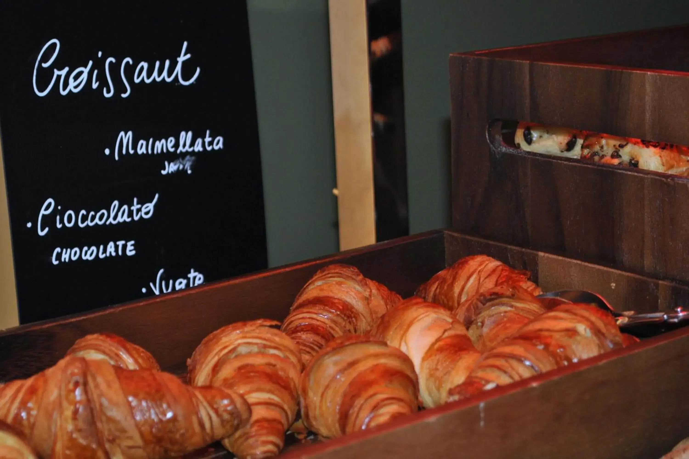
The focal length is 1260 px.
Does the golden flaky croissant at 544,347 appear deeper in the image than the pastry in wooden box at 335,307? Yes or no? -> no
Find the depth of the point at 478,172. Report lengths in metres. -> 1.222 m
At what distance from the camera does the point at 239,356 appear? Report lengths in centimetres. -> 94.0 cm
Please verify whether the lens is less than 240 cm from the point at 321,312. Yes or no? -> yes
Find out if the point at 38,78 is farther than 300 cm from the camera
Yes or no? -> no
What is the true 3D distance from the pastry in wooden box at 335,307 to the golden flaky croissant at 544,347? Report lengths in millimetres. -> 215 mm
